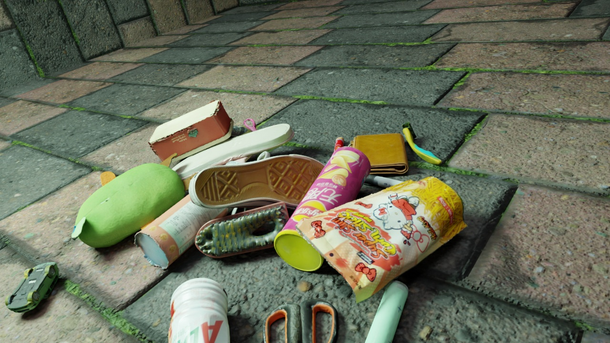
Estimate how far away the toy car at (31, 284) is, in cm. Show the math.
Opposite edges: (52, 261), (17, 312)
True size across the view ≈ 9.2 cm
Size in pixels = √((52 - 17)² + (312 - 261)²) = 62 px
Focal length ≈ 440 px
Distance from the camera = focal length × true size / size in pixels = 440 × 9.2 / 62 = 65.3 cm
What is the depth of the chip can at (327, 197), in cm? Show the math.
Opposite edges: (354, 147), (292, 266)
True size across the view ≈ 20.0 cm
Size in pixels = √((354 - 292)² + (266 - 147)²) = 134 px
Distance from the camera = focal length × true size / size in pixels = 440 × 20.0 / 134 = 65.7 cm
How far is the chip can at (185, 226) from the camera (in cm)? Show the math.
Opposite edges: (160, 267), (225, 208)
True size across the view ≈ 14.5 cm
Size in pixels = √((225 - 160)² + (267 - 208)²) = 88 px
Distance from the camera = focal length × true size / size in pixels = 440 × 14.5 / 88 = 72.5 cm
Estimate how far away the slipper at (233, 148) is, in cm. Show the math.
Opposite edges: (174, 170), (292, 129)
True size across the view ≈ 25.3 cm
Size in pixels = √((292 - 174)² + (170 - 129)²) = 125 px
Distance from the camera = focal length × true size / size in pixels = 440 × 25.3 / 125 = 89.1 cm
